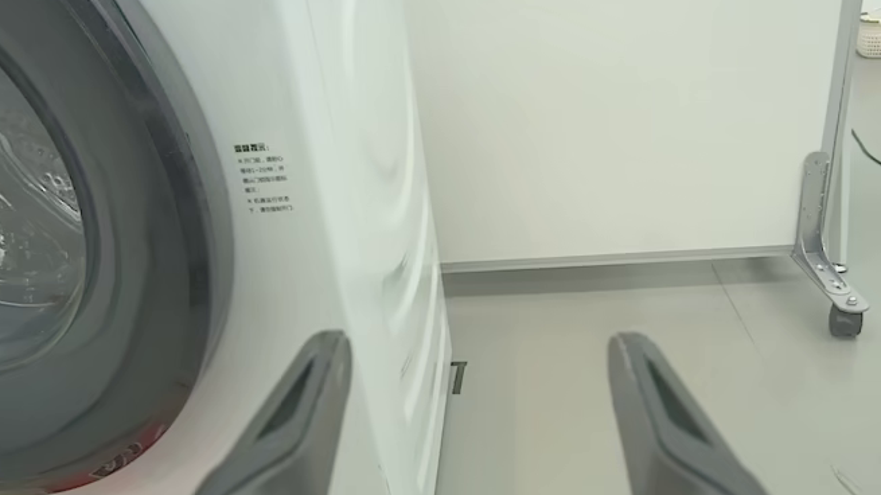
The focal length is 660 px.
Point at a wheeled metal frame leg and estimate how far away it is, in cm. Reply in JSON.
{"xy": [850, 303], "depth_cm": 88.0}
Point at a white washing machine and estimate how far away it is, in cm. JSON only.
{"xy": [7, 152], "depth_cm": 41.9}
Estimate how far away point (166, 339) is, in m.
0.410
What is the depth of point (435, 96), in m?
0.920
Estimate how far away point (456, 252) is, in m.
1.054
